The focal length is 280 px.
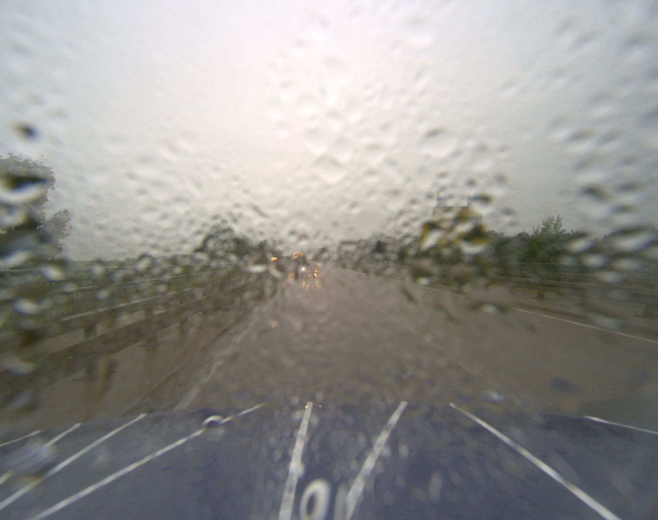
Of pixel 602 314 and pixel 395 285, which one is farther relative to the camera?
pixel 395 285

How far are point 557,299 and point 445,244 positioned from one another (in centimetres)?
949

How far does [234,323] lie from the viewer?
22.9 ft

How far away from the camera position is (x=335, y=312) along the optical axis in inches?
352

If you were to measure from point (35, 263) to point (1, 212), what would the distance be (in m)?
2.44

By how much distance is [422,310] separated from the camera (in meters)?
8.98

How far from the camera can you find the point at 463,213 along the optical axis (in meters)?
17.3

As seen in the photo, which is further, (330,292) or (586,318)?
(330,292)

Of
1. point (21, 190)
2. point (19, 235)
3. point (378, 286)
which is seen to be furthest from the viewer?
point (378, 286)

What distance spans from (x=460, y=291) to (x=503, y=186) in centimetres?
768

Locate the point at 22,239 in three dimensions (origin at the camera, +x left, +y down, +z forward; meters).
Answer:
(12.12, -0.78, 10.20)

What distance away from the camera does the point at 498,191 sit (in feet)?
53.5

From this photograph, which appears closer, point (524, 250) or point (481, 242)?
point (481, 242)

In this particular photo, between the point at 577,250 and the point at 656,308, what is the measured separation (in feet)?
53.5

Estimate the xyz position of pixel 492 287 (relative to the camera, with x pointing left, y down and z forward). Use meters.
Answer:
(-6.03, 1.03, 10.78)

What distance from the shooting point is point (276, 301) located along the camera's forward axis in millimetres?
11265

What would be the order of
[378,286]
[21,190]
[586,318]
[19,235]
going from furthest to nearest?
[378,286], [19,235], [21,190], [586,318]

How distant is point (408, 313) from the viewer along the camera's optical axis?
8686 millimetres

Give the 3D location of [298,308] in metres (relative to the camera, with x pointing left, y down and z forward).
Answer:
(1.08, 1.67, 9.47)

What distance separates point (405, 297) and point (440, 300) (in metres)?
1.54

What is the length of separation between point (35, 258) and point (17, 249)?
709 mm

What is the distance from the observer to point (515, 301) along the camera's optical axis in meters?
9.61

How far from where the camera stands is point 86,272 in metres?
14.4
